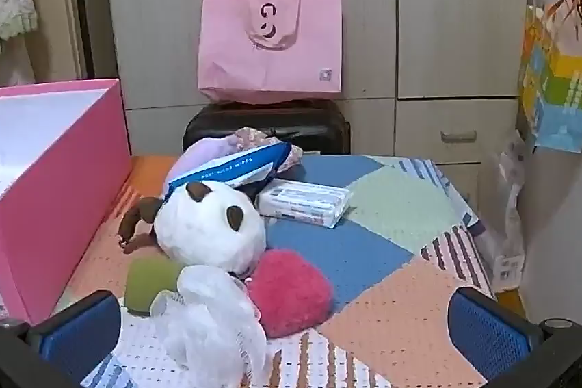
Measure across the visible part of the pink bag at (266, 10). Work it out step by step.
Real size ≈ 31.1 cm
Edge pixels: (202, 8), (341, 14)
Size in pixels = √((341 - 202)² + (14 - 8)²) = 139 px
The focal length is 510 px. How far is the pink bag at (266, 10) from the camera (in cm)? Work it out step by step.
Depth = focal length × real size / size in pixels = 510 × 31.1 / 139 = 114.1 cm
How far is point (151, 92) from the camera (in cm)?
126.3
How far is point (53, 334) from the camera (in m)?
0.094
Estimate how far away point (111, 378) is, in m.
0.298
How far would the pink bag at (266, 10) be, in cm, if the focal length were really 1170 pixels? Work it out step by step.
Depth = focal length × real size / size in pixels = 1170 × 31.1 / 139 = 261.8 cm
